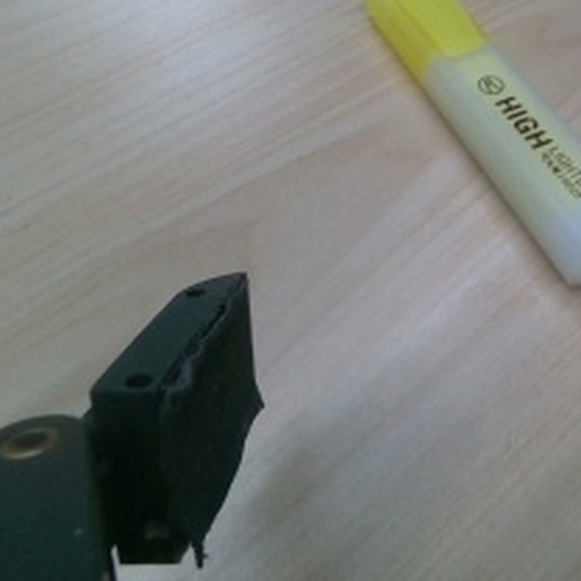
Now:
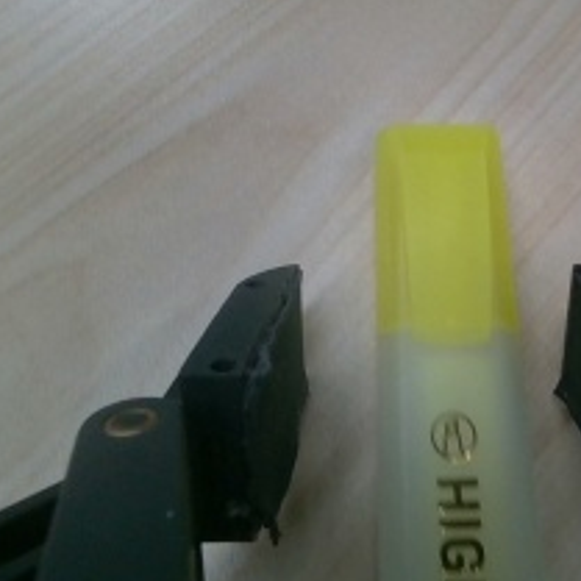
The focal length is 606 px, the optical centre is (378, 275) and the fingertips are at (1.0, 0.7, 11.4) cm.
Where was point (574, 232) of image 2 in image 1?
out of view
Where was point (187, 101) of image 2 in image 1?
[333, 126]
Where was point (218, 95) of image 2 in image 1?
[355, 125]
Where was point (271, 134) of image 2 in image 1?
[393, 154]
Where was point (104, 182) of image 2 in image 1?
[269, 172]
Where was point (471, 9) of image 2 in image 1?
[547, 85]
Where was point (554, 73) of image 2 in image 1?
out of view
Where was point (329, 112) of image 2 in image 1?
[437, 144]
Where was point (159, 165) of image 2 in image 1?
[310, 166]
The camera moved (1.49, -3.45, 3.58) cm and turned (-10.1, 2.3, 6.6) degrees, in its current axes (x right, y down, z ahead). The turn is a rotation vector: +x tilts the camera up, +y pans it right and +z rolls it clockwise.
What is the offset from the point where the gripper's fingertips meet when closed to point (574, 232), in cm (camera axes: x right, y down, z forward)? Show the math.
In image 1: out of view, so can't triangulate
Depth by eye ≈ 12.3 cm
Right of the camera = (x - centre x) × depth / focal length = (574 - 378) × 12.3 / 606 = 4.0 cm
Down from the camera = (y - centre y) × depth / focal length = (232 - 275) × 12.3 / 606 = -0.9 cm
From the fingertips = (right, down, depth) - fingertips = (4.0, -0.9, 12.3) - (1.0, 0.7, 11.4) = (3.0, -1.6, 0.9) cm
Between the fingers? maybe
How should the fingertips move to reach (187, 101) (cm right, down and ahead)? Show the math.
In image 1: (333, 126)
Lens distortion: small
Without the rotation = (333, 126) rotated by (10.1, -2.3, -6.6) degrees = (281, 14)
Shift in x = 281 - 187 = 94 px
Pixels from centre = 281 - 378 = -97 px
Depth = (focal length × move right - pixels from centre × move ahead) / shift = (606 × 1.49 - (-97) × 3.58) / 94 = (902.94 - (-347.26)) / 94 = 1250.2 / 94 = 13.3 cm
Right of the camera = (x - centre x) × depth / focal length = (187 - 378) × 13.3 / 606 = -4.2 cm
Down from the camera = (y - centre y) × depth / focal length = (101 - 275) × 13.3 / 606 = -3.8 cm
From the fingertips = (right, down, depth) - fingertips = (-4.2, -3.8, 13.3) - (1.0, 0.7, 11.4) = (-5.2, -4.5, 1.9) cm
Between the fingers? no
